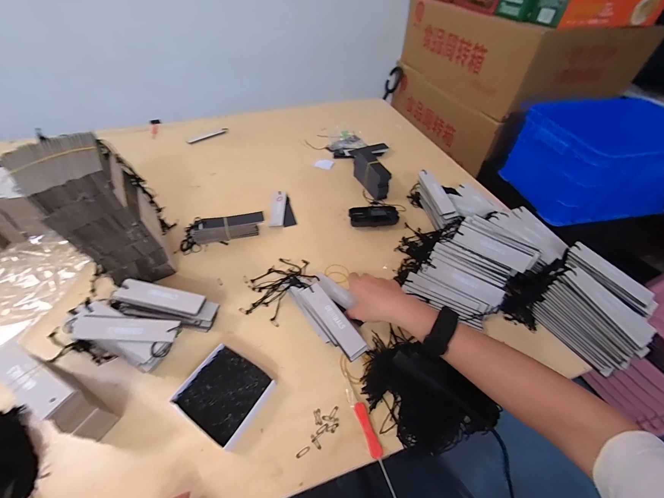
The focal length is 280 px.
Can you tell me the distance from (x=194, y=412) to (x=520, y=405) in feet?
1.29

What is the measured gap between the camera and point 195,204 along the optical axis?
68.3 centimetres

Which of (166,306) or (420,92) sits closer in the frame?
(166,306)

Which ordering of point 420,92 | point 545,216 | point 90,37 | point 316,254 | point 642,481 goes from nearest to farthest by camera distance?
point 642,481 < point 316,254 < point 545,216 < point 420,92 < point 90,37

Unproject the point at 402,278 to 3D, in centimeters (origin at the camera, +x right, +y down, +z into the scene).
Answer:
(13.5, 5.6, 54.3)

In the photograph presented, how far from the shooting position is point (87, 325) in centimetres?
38.5

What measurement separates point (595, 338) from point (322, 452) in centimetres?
42.6

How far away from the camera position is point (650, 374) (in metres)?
0.83

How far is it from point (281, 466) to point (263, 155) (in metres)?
0.74

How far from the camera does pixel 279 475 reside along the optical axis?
346 mm

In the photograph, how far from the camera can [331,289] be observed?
0.51m

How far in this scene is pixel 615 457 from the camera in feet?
0.81

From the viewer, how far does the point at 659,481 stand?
0.23 meters

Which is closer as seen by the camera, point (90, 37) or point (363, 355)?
point (363, 355)

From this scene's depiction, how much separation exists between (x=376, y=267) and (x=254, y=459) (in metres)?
0.36

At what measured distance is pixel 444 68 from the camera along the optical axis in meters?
1.20

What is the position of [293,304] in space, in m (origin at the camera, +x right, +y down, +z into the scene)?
(-0.067, 0.099, 0.497)

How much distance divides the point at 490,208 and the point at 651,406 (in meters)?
0.89

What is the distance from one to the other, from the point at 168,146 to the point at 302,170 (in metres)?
0.41

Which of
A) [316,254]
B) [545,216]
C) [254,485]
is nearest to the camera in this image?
[254,485]

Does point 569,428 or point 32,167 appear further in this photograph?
point 32,167

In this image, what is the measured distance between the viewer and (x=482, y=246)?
0.51m

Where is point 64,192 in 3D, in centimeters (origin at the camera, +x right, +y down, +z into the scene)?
(-34.8, -7.4, 36.7)
